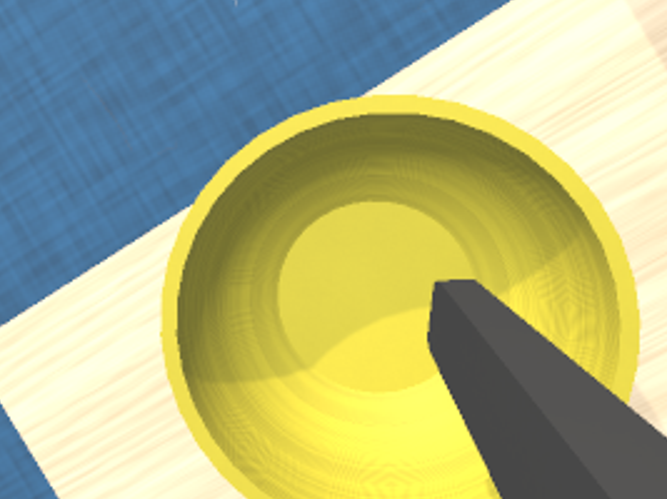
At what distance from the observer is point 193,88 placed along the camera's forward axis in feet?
0.46

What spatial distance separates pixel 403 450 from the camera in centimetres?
14.0

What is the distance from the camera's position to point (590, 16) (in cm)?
14.1

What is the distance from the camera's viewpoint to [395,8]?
0.461 feet

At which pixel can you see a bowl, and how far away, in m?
[348,300], 0.143 m

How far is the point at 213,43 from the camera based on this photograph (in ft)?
0.46

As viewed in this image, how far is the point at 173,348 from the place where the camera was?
117 mm
